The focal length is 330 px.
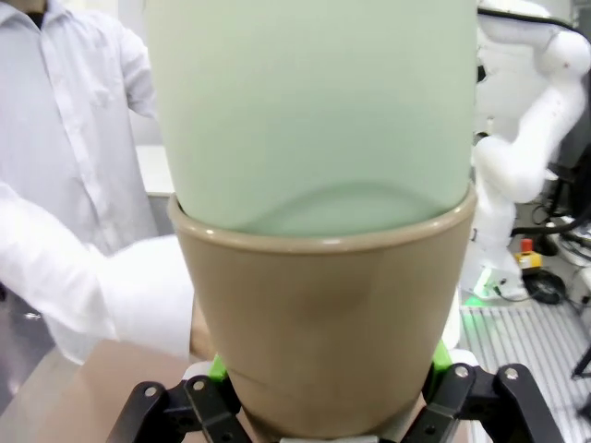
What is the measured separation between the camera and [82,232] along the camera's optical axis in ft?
1.748

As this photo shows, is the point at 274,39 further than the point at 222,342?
No

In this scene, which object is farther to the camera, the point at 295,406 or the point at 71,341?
the point at 71,341

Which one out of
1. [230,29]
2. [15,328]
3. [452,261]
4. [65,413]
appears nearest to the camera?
[230,29]

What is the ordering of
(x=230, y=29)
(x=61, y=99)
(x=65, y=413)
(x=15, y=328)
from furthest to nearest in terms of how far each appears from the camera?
(x=15, y=328) → (x=61, y=99) → (x=65, y=413) → (x=230, y=29)

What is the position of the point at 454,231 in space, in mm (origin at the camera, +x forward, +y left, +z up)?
(64, -33, -1)

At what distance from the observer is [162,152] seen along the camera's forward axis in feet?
4.969

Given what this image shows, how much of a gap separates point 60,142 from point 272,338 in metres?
0.579

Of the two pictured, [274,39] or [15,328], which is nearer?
[274,39]

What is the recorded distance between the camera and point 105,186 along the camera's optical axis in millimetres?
568

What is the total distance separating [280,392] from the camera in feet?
0.262

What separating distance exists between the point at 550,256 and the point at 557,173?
1.773 m

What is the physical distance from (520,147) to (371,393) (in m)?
0.736

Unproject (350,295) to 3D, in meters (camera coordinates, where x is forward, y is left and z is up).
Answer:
(0.062, -0.010, -0.013)

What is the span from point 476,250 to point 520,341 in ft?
0.884

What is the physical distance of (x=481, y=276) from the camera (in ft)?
2.588

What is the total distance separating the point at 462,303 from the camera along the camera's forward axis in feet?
2.620

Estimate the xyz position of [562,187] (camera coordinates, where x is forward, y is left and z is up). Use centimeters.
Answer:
(240.4, -248.9, 36.7)

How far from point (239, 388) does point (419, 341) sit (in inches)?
2.08

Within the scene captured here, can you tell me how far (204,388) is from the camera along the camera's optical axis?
9.4 cm

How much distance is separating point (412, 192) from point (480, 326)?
32.78 inches

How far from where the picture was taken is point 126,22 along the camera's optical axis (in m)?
1.449

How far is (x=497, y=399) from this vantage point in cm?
7.9
